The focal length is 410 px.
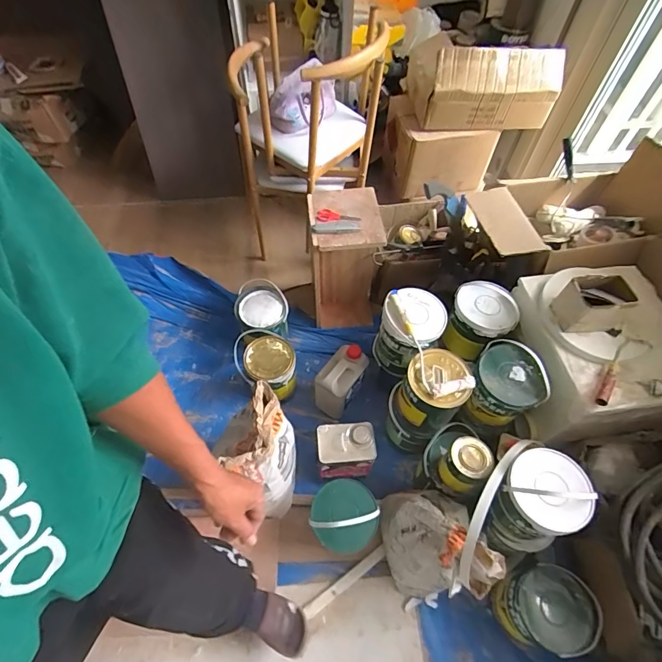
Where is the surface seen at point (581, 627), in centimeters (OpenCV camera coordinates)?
(59.7, 70.6, 98.2)

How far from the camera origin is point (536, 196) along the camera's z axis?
1366 mm

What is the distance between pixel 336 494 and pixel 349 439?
0.158 m

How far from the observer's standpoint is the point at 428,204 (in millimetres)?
1739

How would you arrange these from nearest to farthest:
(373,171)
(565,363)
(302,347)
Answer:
(565,363)
(302,347)
(373,171)

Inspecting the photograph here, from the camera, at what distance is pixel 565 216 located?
135.9 centimetres

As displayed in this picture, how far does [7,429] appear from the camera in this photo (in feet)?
0.871

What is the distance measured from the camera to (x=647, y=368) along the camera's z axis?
101.0 cm

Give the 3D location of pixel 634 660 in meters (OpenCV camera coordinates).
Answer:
(0.718, 0.779, 0.975)

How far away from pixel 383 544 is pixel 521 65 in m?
1.550

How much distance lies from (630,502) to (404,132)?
4.889 ft

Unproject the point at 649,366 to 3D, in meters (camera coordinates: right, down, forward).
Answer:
(0.782, 0.088, 1.013)

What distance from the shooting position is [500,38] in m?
1.748

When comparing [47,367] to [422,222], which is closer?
[47,367]

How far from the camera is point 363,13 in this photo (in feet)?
6.498

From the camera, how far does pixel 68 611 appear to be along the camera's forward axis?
1.852ft

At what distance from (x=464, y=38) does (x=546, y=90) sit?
0.782m

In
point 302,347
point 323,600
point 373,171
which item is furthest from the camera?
point 373,171

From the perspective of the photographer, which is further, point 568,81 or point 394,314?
point 568,81

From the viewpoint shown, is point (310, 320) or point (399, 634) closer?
point (399, 634)

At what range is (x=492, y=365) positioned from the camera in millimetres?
1109

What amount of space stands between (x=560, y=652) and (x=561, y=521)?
1.143 ft

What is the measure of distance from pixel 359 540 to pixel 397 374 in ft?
1.671
